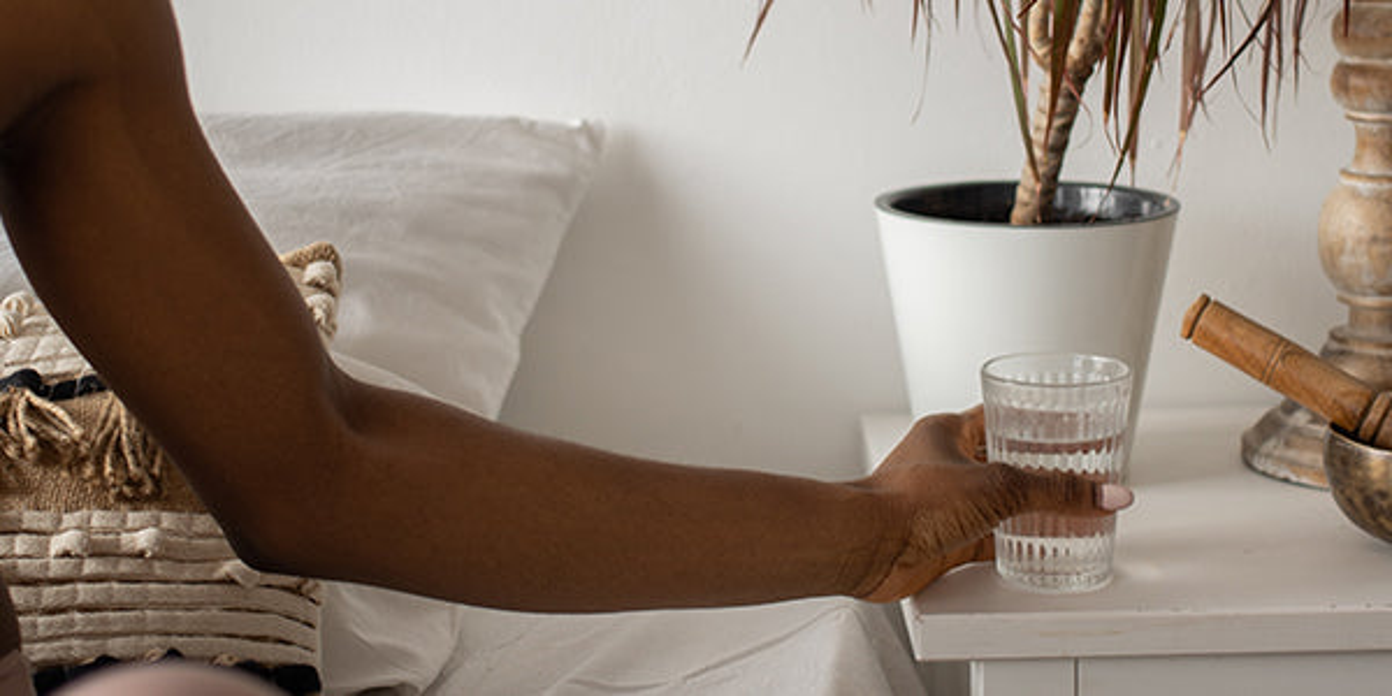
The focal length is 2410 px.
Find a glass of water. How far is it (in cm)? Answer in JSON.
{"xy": [1056, 441], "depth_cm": 127.5}
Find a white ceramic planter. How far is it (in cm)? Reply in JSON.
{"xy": [1019, 281], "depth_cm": 143.5}
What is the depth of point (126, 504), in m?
1.217
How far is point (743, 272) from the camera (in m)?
1.750
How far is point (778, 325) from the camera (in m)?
1.762
